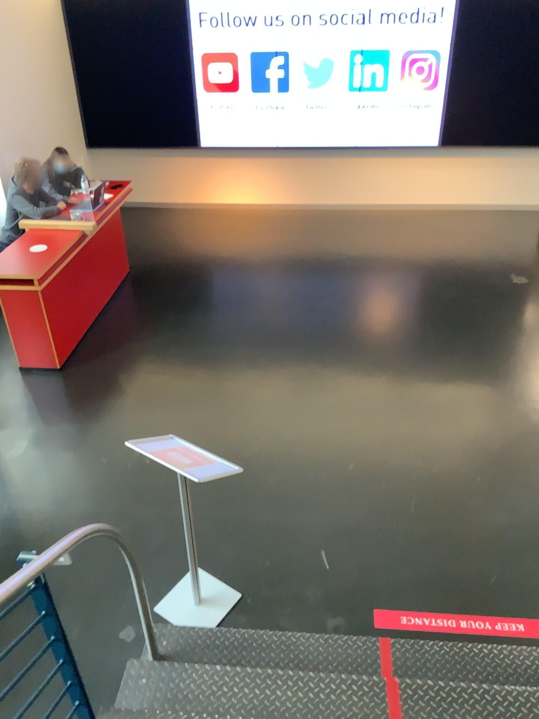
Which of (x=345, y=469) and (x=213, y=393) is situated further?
(x=213, y=393)

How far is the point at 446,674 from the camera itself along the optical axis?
8.36 feet

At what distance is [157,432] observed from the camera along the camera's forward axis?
4266 mm

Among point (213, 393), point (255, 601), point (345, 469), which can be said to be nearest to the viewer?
point (255, 601)

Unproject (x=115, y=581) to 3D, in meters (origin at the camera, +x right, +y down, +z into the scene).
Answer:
(-0.84, 1.25, 3.24)

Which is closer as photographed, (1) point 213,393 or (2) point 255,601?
(2) point 255,601

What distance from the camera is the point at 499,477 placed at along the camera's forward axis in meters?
3.86

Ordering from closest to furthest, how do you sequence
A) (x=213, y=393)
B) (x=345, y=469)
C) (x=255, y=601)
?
(x=255, y=601) → (x=345, y=469) → (x=213, y=393)

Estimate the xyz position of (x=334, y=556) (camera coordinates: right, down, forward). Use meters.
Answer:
(0.37, 1.16, 3.36)

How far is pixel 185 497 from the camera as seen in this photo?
2.85 m

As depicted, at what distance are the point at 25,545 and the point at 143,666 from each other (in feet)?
4.09

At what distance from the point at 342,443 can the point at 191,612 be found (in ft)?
5.45

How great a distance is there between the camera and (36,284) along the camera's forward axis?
15.4 feet

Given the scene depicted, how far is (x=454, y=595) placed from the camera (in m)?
3.12

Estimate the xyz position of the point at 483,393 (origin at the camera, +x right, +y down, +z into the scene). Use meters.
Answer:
(1.68, 0.32, 4.64)

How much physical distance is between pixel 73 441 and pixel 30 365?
1.08 meters

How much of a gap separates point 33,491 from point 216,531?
1.24 m

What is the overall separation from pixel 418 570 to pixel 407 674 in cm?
80

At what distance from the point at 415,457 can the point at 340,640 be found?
1538 mm

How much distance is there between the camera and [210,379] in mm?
4945

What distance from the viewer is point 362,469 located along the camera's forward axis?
3967 millimetres

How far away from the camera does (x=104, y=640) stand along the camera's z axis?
115 inches
